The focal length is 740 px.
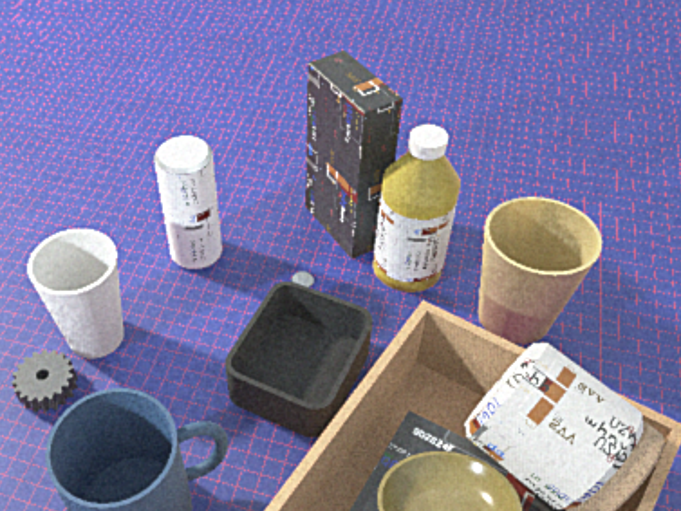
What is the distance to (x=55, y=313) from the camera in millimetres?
604

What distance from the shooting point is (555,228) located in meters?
0.68

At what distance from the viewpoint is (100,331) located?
0.63m

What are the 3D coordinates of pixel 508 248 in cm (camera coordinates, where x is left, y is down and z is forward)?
(-14.5, -0.7, 70.2)

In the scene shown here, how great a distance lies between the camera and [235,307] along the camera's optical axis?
0.71 meters

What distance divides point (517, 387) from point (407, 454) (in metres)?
0.11

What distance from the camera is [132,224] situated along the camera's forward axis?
78.0cm

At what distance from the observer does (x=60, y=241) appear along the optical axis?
62.3 centimetres

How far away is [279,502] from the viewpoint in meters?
0.50

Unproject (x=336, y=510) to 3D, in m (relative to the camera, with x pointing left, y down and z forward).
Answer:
(0.005, 0.195, 0.577)

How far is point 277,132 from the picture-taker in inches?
35.33
